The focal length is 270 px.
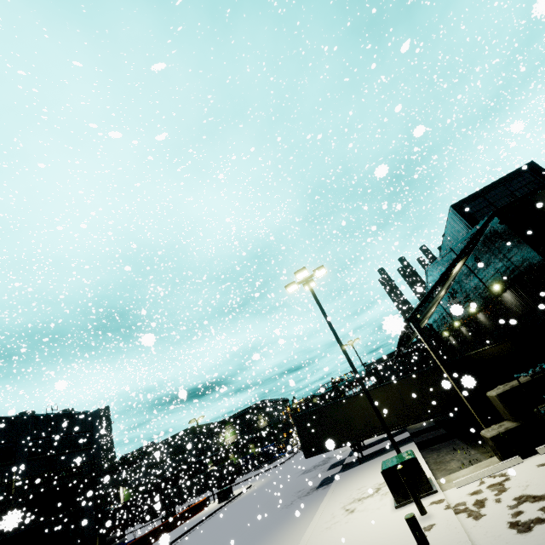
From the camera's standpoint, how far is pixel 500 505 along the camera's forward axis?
6.92 m

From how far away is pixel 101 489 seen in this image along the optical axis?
1218 inches

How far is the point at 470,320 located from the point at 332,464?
17.0 m

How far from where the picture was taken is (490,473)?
8688mm

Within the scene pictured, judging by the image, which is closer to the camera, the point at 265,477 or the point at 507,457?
the point at 507,457

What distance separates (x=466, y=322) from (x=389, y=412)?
1057 cm

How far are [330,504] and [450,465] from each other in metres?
5.75

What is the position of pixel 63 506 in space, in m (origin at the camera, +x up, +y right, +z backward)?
(-23.39, -20.92, -27.27)

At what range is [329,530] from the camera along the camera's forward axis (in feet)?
32.3

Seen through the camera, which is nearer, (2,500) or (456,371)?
(456,371)

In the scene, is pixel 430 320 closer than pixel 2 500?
No

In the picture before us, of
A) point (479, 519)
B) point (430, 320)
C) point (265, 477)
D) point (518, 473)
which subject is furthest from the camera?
point (265, 477)

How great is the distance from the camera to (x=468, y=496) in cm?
802

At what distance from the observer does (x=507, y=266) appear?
1396cm

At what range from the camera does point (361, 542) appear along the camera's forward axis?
311 inches

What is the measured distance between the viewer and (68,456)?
29.8 metres

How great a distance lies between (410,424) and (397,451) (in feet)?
26.5

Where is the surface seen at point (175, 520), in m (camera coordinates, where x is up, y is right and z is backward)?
(-25.65, -9.99, -28.16)

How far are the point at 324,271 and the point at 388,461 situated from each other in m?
8.76

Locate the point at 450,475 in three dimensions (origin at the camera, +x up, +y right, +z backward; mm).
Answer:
(-7721, 6782, -10359)

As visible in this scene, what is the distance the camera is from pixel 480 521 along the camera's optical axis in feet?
21.8

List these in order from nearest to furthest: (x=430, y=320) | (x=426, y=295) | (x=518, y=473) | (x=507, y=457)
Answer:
(x=518, y=473) < (x=507, y=457) < (x=426, y=295) < (x=430, y=320)

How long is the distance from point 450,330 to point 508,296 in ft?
44.4
